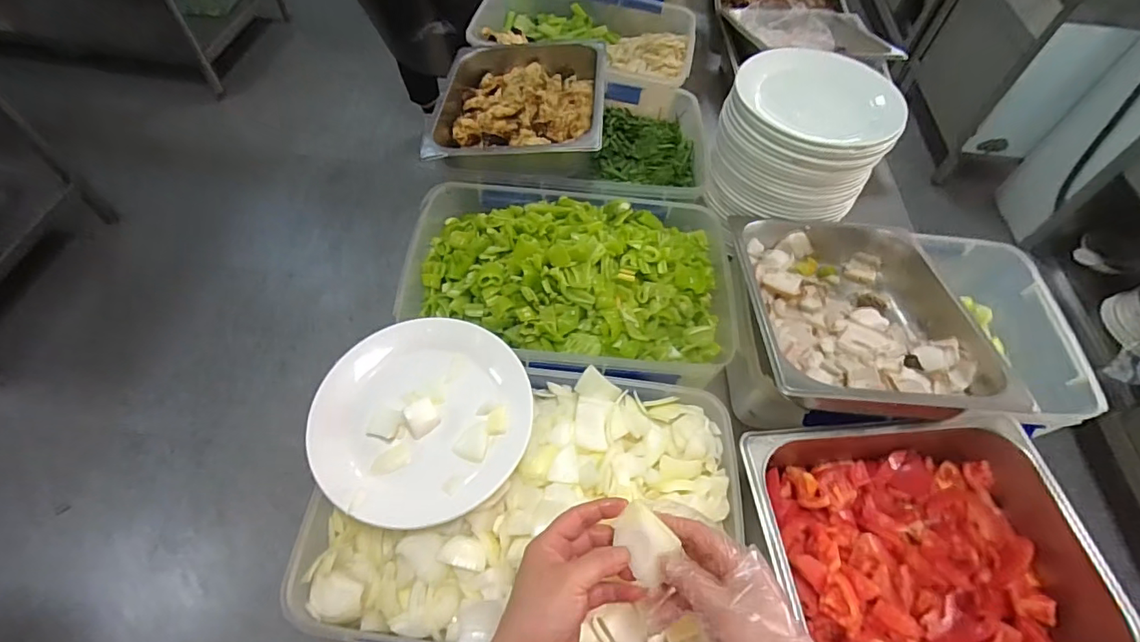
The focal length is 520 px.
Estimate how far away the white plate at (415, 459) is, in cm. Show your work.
Opposite edges: (307, 424), (533, 424)
True span ≈ 25.0 cm
Span in pixels = 533 - 307 = 226 px
Depth = focal length · true span / span in pixels = 520 · 25.0 / 226 = 57.5 cm
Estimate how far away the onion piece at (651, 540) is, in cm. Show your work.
Opposite edges: (611, 523), (663, 577)
True span ≈ 5.9 cm
Span in pixels = √((663 - 611)² + (577 - 523)²) = 75 px
Depth = focal length · true span / span in pixels = 520 · 5.9 / 75 = 40.9 cm
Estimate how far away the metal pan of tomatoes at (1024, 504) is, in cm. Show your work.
Opposite edges: (740, 437), (1139, 641)
True span ≈ 49.3 cm
Span in pixels = √((1139 - 740)² + (641 - 437)²) = 448 px
Depth = focal length · true span / span in pixels = 520 · 49.3 / 448 = 57.2 cm
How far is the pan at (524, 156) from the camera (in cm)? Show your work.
Opposite edges: (424, 126), (602, 125)
True span ≈ 30.8 cm
Span in pixels = √((602 - 424)² + (126 - 125)²) = 178 px
Depth = focal length · true span / span in pixels = 520 · 30.8 / 178 = 90.0 cm
